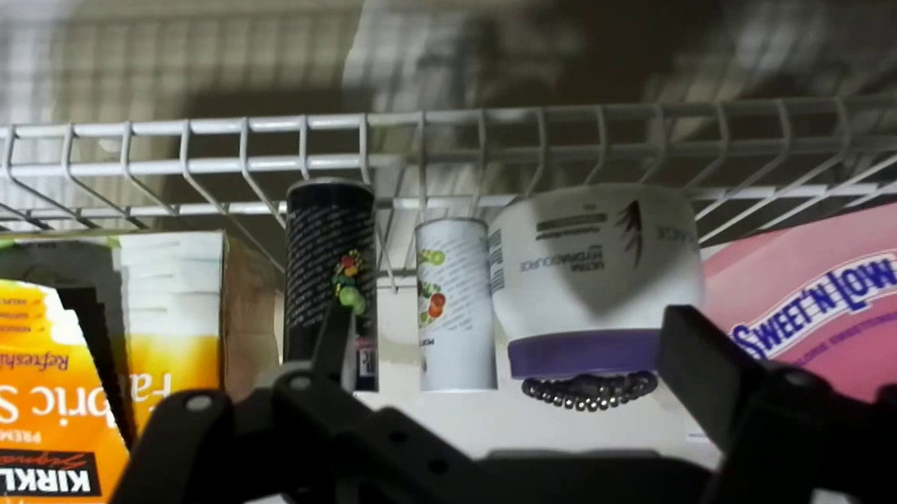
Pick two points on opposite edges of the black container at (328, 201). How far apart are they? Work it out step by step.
Real span ~ 3.7 cm
Edges: (287, 284), (375, 284)
Span in pixels = 375 - 287 = 88 px
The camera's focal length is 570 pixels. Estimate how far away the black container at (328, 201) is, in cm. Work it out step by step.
Distance = focal length * real span / span in pixels = 570 * 3.7 / 88 = 24.0 cm
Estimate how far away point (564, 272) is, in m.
0.253
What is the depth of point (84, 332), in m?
0.239
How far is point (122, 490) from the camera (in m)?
0.085
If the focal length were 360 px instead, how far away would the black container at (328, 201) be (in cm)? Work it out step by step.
Distance = focal length * real span / span in pixels = 360 * 3.7 / 88 = 15.1 cm
